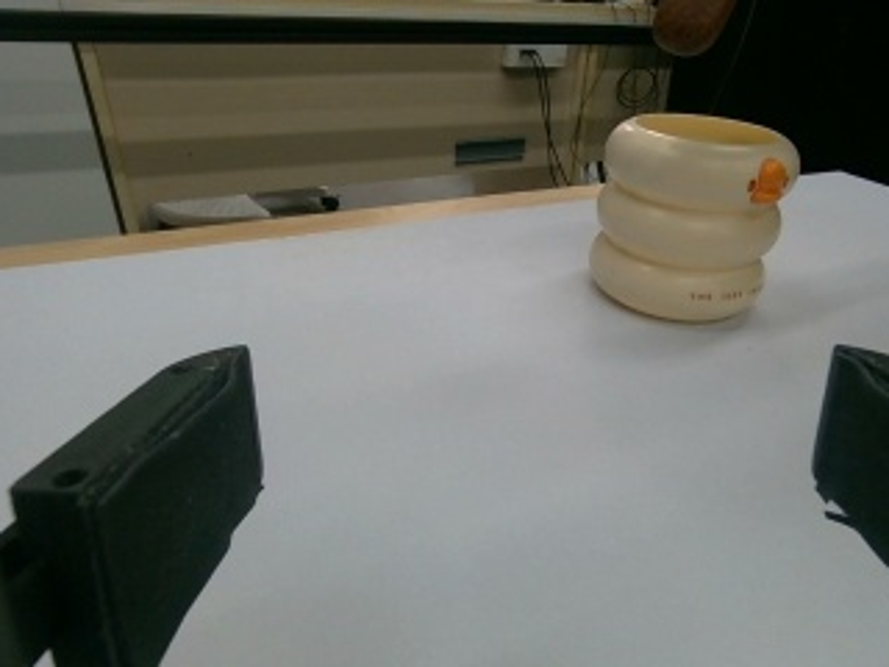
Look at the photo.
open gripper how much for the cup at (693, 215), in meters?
0.097 meters
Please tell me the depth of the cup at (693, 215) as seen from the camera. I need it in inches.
12.3 inches
